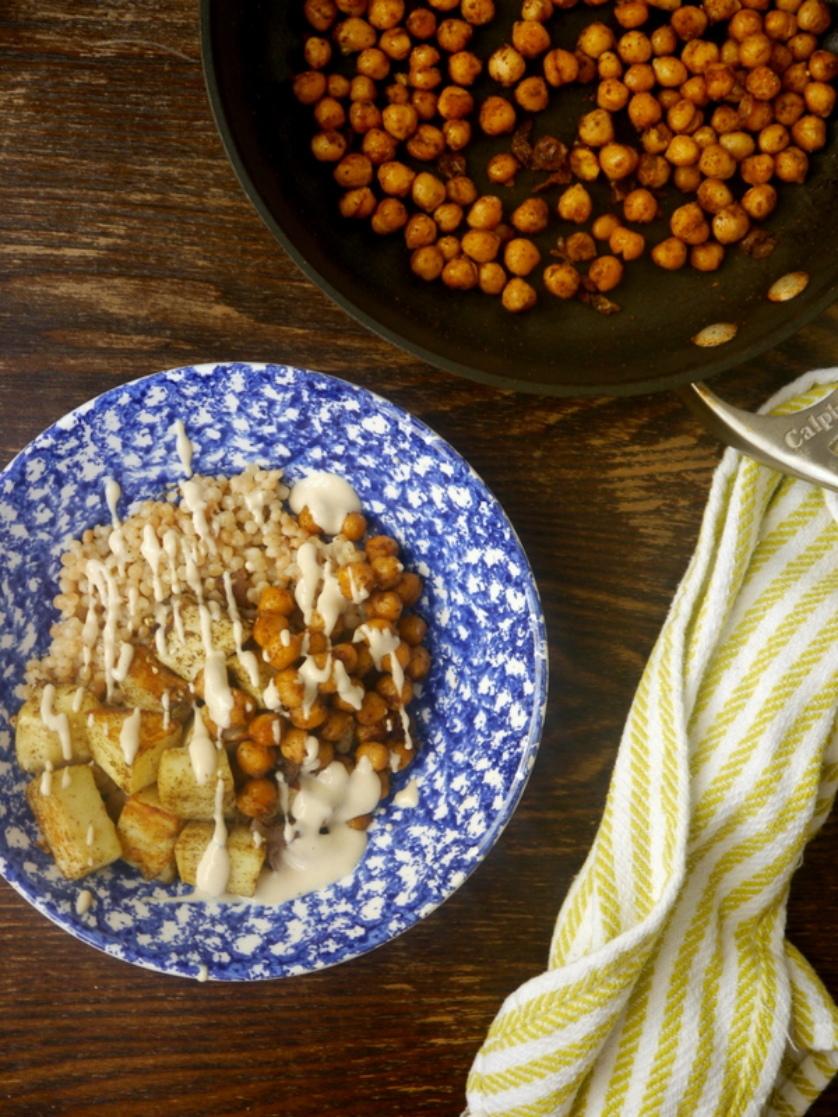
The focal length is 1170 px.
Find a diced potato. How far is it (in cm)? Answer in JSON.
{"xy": [74, 821], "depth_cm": 41.6}
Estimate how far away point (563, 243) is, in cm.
44.7
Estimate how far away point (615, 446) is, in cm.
45.5
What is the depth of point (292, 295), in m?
0.45
